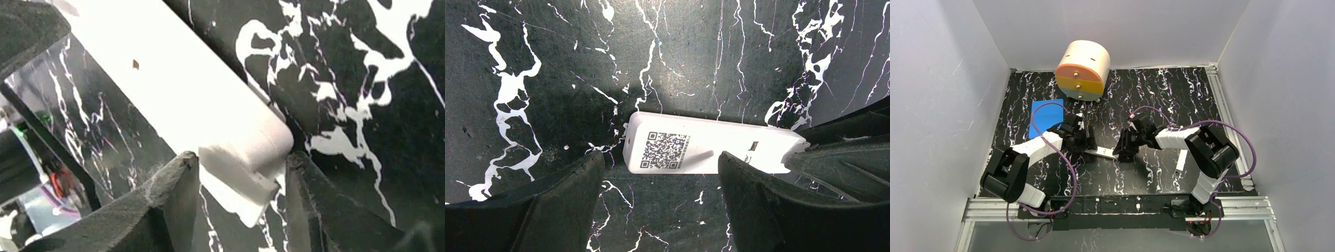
The camera depth at the remote at x=140, y=48 is 15.9 centimetres.
The distance from the camera to the spot at pixel x=53, y=178 comes out to 45.8 centimetres.
As the crow flies, the remote at x=140, y=48 to the spot at pixel x=353, y=167 is 8.0 centimetres.
From the lens, the spot at pixel x=409, y=122 is about 10.8 centimetres away.
